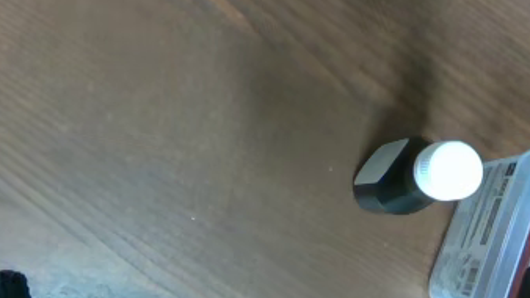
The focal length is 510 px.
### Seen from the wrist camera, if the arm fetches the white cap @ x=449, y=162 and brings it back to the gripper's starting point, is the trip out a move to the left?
no

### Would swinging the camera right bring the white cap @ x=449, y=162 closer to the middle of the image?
yes

